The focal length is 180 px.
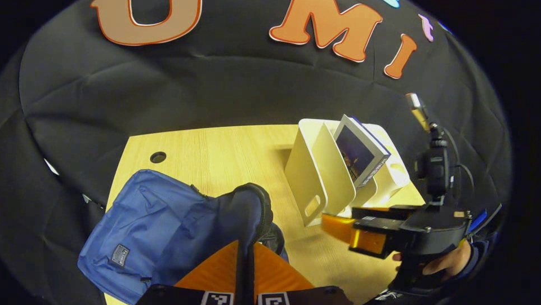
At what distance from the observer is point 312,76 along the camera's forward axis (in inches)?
23.03

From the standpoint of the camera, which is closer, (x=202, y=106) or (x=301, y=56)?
(x=301, y=56)

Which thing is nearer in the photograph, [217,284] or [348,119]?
[217,284]

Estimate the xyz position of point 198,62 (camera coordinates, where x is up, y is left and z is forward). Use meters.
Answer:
(0.297, 0.188, 0.423)

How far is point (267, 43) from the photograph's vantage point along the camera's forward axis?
41.9 cm

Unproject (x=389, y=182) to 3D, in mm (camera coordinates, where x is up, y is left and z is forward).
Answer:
(-91, -373, 461)

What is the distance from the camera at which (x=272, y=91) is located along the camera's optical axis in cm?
60.1

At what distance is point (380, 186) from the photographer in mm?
493

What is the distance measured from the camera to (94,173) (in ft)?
1.522

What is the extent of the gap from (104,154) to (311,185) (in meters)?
0.747

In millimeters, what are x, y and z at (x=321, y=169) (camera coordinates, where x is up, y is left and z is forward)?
(-57, -158, 536)

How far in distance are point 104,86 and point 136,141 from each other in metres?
0.299

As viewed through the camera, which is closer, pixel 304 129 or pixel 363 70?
pixel 304 129

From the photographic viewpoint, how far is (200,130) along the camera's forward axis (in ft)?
2.211

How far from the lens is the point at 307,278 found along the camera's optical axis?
1.068 ft

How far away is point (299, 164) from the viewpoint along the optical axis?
492 mm

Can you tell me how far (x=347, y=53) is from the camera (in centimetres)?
49.5

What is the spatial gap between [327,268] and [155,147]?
70.2 centimetres

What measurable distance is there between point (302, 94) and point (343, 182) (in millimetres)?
401

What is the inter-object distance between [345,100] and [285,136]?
34.4 centimetres

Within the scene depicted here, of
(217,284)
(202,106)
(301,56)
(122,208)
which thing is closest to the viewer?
(217,284)

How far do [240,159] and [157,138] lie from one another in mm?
344

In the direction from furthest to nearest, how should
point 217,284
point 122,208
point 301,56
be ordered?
point 301,56 → point 122,208 → point 217,284
